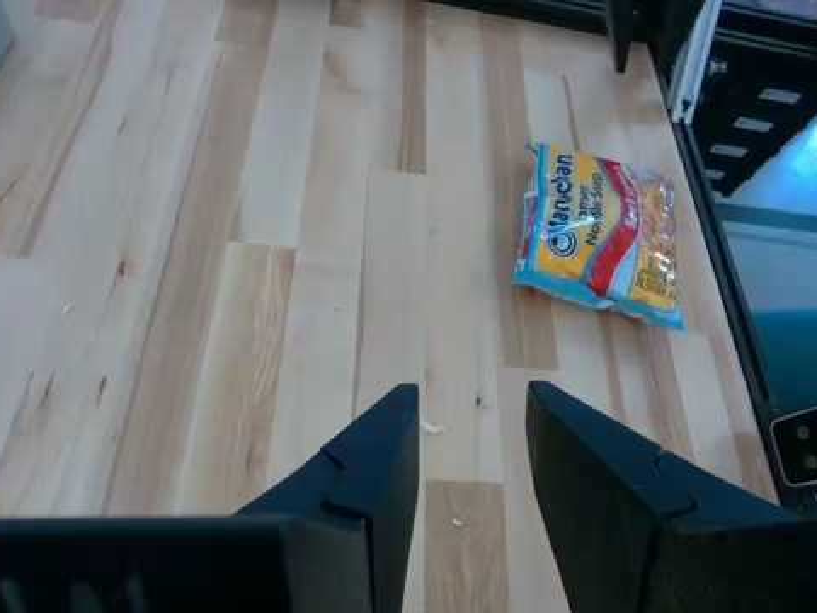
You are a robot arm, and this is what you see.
the noodle packet at x=598, y=222 width across - 4.3 inches
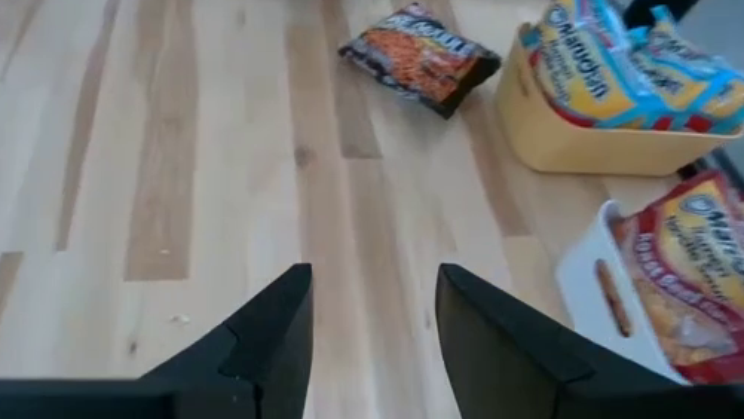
the red-orange Maruchan packet at x=419, y=58 width across - 4.7 inches
